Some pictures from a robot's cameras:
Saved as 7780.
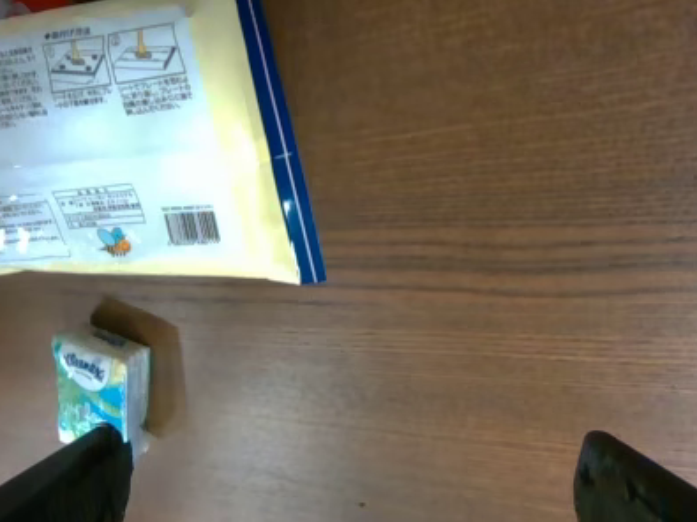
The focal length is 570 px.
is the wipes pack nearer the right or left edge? left
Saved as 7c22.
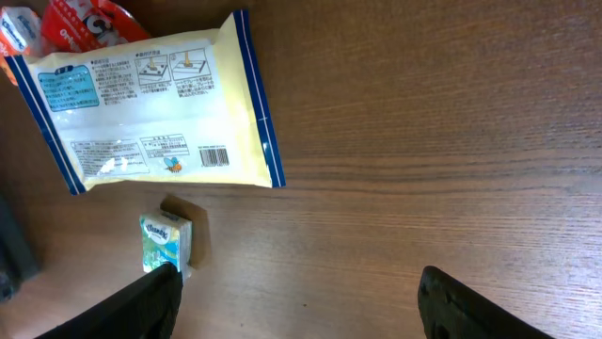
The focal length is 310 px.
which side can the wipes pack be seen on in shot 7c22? left
